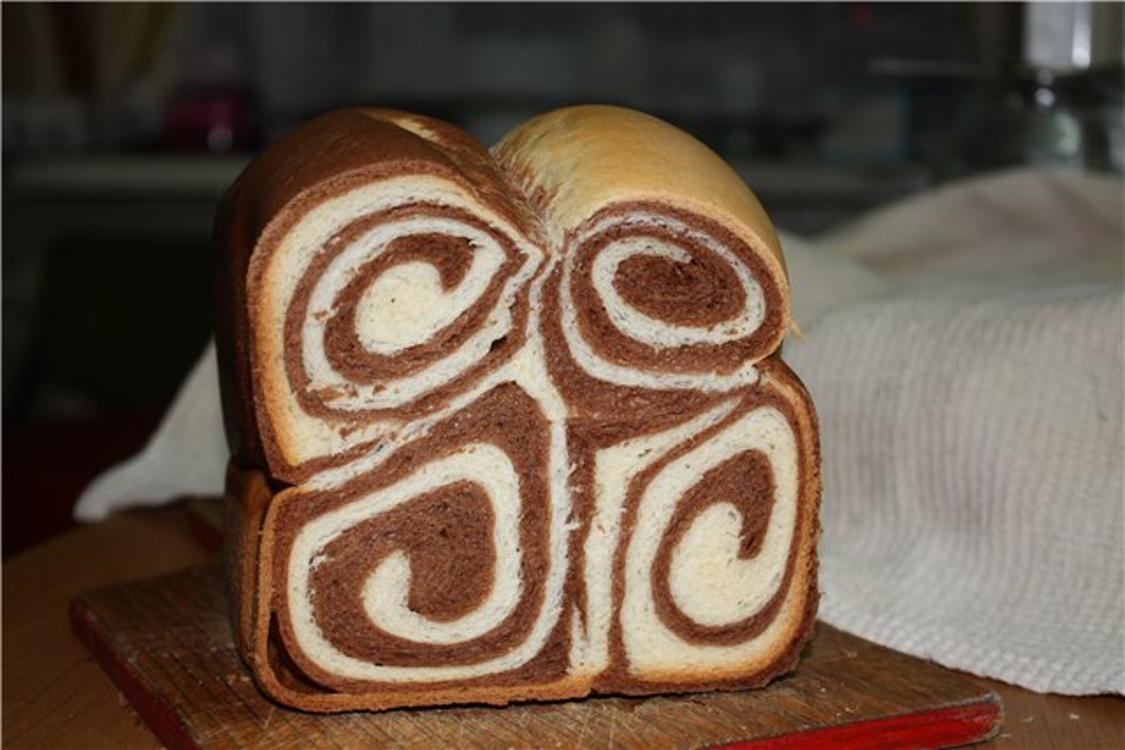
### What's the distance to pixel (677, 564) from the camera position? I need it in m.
0.582 m

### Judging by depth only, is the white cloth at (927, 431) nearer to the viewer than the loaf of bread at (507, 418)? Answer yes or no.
No

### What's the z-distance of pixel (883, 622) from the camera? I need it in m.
0.639 m

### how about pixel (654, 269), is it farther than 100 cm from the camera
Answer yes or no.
No

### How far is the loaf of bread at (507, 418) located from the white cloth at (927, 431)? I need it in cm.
16.8 cm

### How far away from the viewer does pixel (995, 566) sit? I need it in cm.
67.1 cm

